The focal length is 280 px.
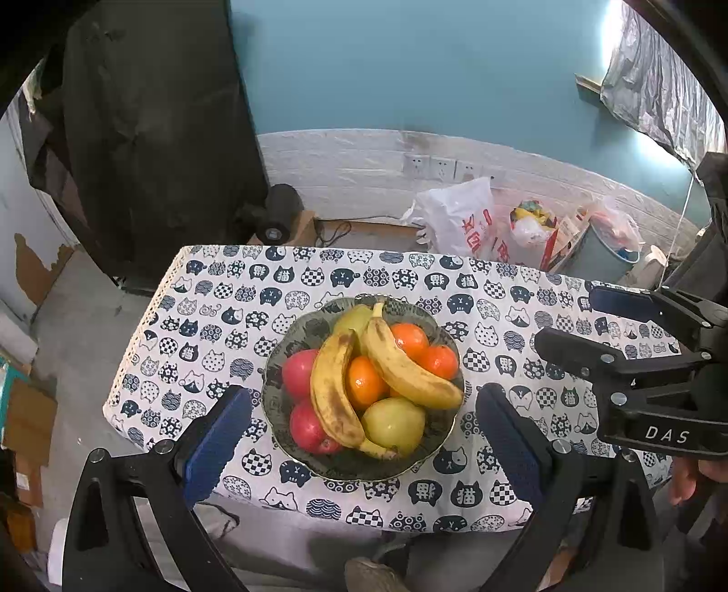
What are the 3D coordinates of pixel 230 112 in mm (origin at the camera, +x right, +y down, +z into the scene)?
(-386, -569, 602)

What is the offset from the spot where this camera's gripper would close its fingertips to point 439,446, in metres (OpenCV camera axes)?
(0.078, 0.107, 0.120)

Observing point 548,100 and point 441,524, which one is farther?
point 548,100

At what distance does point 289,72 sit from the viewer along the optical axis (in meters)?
0.598

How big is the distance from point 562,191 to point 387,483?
3.336ft

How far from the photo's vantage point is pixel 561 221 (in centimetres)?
78.5

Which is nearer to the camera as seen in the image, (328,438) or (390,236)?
(328,438)

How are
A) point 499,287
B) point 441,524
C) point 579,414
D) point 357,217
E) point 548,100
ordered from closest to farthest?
point 441,524, point 579,414, point 499,287, point 548,100, point 357,217

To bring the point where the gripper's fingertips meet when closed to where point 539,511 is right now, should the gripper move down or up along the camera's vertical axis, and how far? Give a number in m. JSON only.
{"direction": "down", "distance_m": 0.021}

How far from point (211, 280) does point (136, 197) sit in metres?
0.303

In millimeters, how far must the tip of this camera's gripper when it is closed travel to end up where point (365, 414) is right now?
168

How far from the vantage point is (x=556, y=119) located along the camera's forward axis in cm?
54.9

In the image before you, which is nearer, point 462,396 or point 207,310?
point 462,396

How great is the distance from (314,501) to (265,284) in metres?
0.354

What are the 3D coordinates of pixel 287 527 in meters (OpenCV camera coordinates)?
(-0.204, 0.603, 0.571)

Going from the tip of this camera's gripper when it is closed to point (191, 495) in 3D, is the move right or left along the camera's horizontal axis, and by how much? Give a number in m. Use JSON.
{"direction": "left", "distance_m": 0.051}

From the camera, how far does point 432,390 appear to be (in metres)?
0.264

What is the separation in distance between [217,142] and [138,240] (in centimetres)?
34.4

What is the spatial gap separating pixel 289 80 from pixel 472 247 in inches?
30.62

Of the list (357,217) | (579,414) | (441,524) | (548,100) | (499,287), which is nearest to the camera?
(441,524)

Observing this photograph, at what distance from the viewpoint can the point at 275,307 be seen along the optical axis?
447mm

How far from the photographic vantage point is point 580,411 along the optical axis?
30.8cm

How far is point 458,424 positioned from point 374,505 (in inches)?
5.45

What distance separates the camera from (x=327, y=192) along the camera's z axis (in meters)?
0.962

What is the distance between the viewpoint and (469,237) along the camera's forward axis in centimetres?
79.6

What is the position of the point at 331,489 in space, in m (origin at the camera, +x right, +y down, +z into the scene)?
(-0.035, 0.208, 0.269)

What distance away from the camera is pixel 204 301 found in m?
0.455
